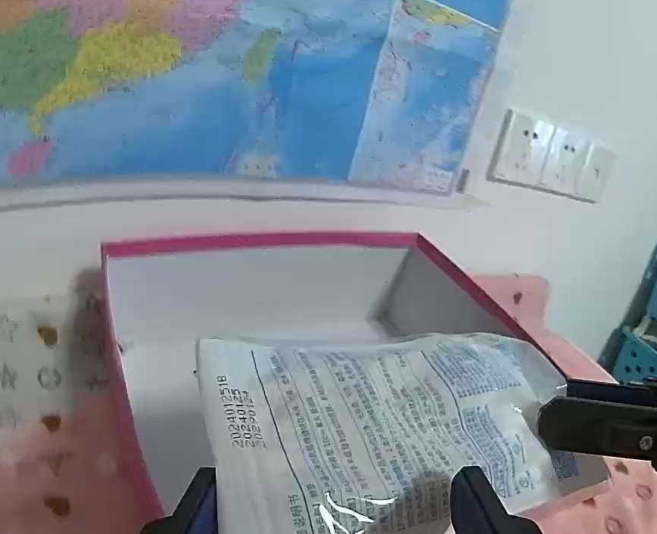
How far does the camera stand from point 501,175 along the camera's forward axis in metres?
0.506

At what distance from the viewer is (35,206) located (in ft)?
1.015

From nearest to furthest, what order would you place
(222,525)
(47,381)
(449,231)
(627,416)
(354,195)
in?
(222,525) < (627,416) < (47,381) < (354,195) < (449,231)

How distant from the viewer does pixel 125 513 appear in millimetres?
246

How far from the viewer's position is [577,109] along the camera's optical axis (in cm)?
51.1

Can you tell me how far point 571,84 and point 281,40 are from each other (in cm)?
36.3

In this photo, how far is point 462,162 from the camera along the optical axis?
481mm

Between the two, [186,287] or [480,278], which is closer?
[186,287]

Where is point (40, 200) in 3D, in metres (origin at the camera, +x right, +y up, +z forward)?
(-0.220, 0.061, 0.309)

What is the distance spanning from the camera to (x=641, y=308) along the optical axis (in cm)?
85.7

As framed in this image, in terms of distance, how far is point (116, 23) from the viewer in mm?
277

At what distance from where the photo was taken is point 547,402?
0.147 meters

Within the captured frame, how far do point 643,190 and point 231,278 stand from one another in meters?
0.703

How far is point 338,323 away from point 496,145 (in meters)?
0.265

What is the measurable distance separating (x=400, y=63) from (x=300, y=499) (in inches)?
15.02

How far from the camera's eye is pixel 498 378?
0.158 metres

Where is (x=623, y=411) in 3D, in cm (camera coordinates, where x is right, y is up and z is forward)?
(10.1, -4.5, 13.0)

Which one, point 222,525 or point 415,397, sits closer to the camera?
point 222,525

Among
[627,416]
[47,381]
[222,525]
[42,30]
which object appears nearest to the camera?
[222,525]

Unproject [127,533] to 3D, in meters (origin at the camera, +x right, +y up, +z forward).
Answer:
(-0.127, -0.158, 0.233)

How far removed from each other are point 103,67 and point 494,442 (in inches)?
13.15

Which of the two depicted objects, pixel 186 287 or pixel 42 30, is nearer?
pixel 42 30

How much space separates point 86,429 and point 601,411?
32.5 cm
